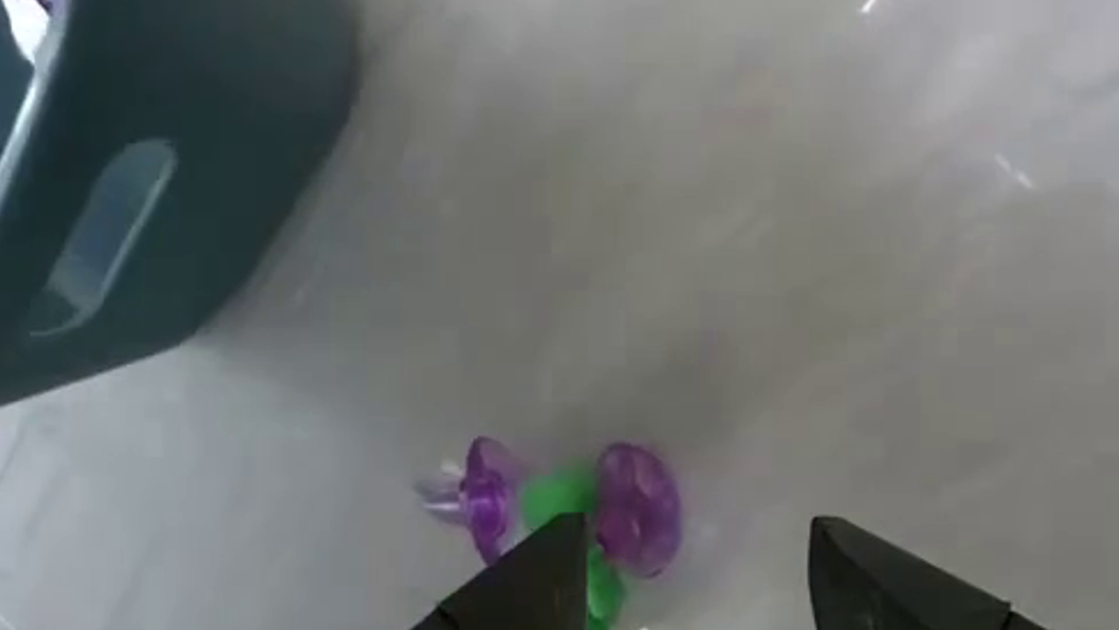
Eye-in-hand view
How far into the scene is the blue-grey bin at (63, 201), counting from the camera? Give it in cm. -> It's 8.7 cm away.
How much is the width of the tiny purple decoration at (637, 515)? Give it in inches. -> That'd be about 0.6 in.
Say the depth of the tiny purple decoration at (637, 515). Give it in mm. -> It's 132 mm away.
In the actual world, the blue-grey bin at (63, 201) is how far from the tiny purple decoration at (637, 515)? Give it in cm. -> It's about 9.2 cm.
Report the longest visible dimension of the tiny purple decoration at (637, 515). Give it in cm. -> Somewhere around 2.3 cm.
